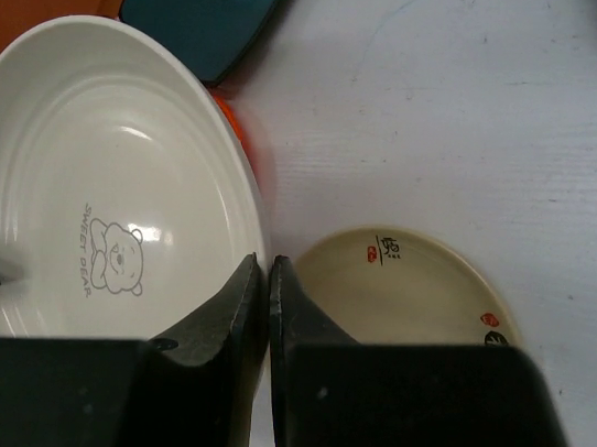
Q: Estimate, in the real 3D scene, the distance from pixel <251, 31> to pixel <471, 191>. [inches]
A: 7.2 inches
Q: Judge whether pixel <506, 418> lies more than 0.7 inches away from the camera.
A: yes
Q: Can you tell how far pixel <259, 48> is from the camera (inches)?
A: 12.4 inches
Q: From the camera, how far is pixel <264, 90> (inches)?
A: 12.2 inches
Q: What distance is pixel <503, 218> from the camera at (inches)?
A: 8.4 inches
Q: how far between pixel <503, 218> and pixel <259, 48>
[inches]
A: 8.2 inches
